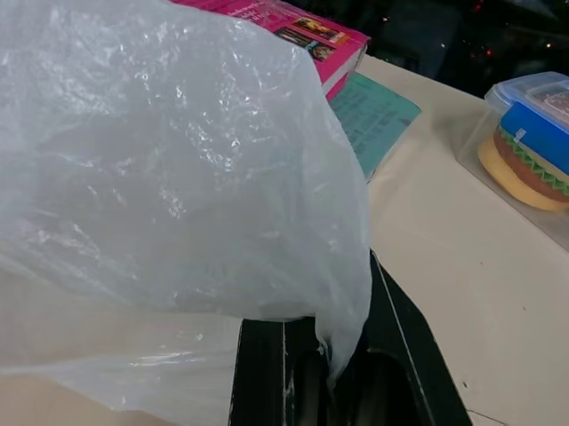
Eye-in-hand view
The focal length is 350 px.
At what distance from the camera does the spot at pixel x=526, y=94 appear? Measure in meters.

~0.273 meters

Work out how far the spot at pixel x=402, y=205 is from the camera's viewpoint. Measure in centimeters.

~26.0 centimeters

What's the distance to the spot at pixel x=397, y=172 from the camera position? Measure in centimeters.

~28.7 centimeters

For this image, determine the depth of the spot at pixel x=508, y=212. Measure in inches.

~11.2 inches

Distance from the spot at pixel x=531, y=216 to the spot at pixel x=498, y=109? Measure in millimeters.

~93 millimeters

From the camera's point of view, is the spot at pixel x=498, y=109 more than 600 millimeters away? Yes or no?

No

